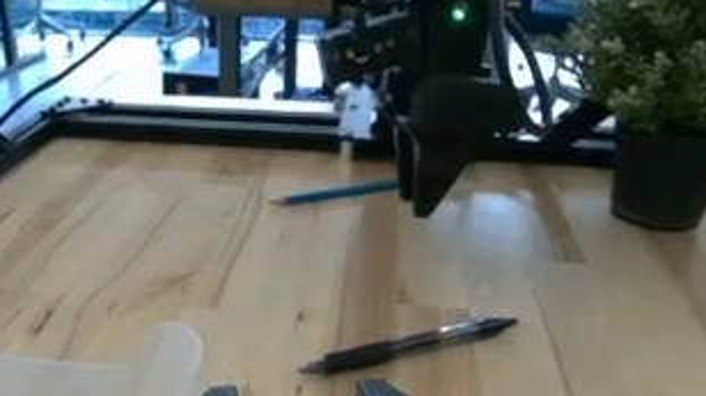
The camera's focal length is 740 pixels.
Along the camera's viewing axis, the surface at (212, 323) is 44.0 cm out.
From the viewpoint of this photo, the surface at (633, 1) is 56.5 cm away.
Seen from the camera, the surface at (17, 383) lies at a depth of 36.4 cm.
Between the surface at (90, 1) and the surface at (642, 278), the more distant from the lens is the surface at (90, 1).
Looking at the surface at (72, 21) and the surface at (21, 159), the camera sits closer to the surface at (21, 159).
